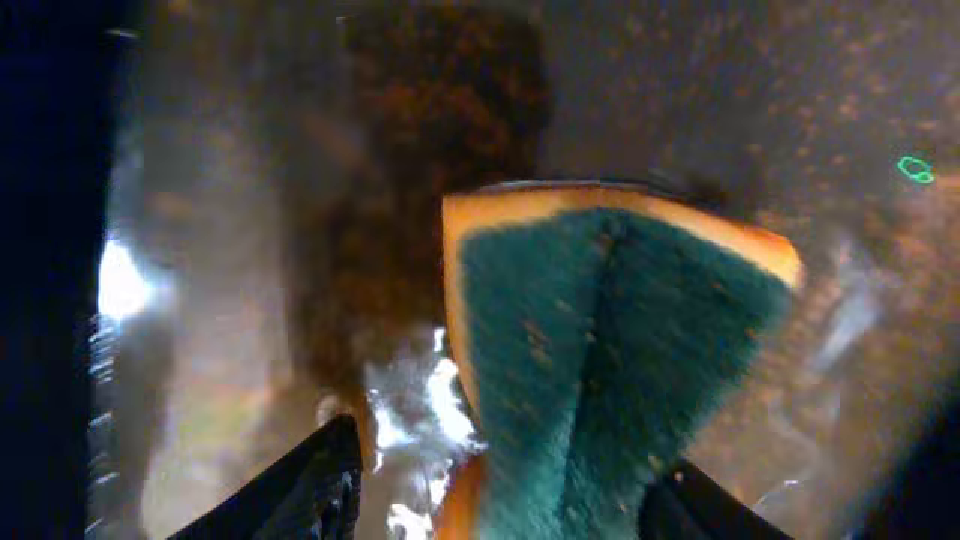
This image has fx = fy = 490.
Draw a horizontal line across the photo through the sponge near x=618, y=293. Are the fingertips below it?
yes
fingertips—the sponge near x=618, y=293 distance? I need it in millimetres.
42
